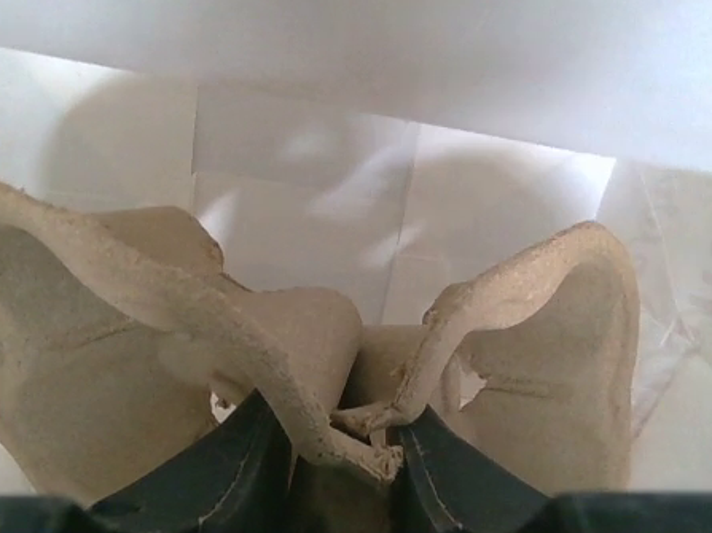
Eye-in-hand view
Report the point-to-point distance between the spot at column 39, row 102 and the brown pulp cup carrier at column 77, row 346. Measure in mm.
About 88 mm
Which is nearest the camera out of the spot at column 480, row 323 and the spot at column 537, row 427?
The spot at column 480, row 323
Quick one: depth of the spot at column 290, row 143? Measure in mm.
About 202 mm
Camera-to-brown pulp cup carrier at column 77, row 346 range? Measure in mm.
About 142 mm
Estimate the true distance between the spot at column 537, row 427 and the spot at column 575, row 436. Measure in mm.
About 10 mm
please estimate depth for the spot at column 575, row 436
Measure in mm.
About 155 mm
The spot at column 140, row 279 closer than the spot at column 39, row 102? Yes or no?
Yes
